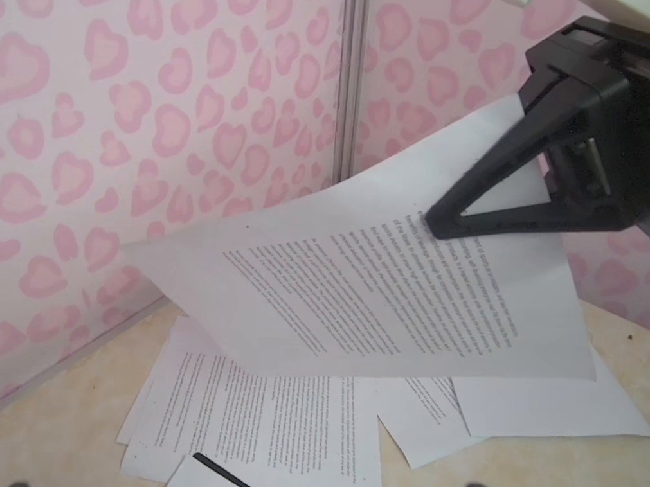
Input: whether the spot at (287, 288) is farther from the viewer than the spot at (21, 363)
Output: No
Input: Could you estimate how far the spot at (466, 169) is from the camera in m? Round it.
Output: About 0.23 m
Input: Which of the two, the spot at (402, 340) or the spot at (44, 401), is further from the camera?
Output: The spot at (44, 401)
